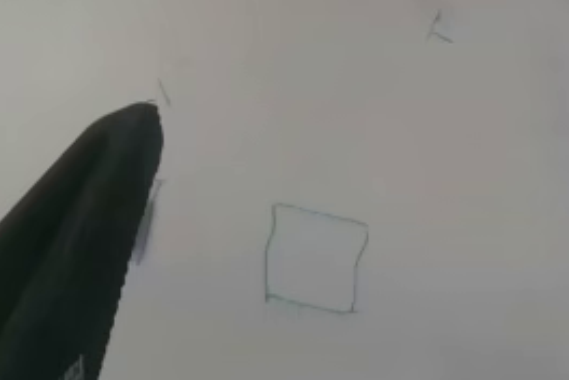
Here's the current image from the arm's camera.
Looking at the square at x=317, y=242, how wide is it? The square at x=317, y=242 has a width of 4.7 centimetres.
